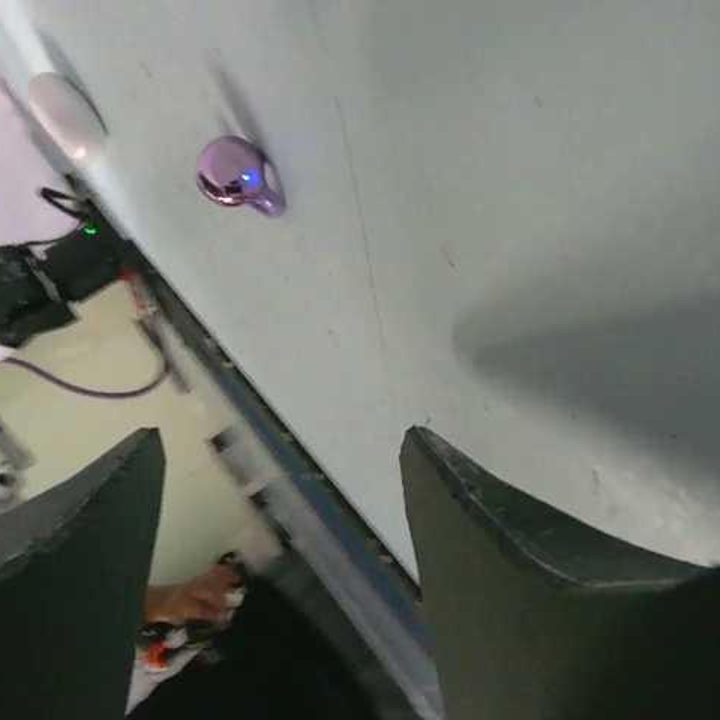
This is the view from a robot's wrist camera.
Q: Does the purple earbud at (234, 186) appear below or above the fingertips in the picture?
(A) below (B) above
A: (B) above
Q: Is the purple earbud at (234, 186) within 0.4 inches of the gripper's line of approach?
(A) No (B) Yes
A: (A) No
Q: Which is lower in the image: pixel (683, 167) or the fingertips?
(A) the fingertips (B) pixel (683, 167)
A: (A) the fingertips
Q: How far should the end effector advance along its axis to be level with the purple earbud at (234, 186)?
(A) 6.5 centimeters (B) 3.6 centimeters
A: (A) 6.5 centimeters
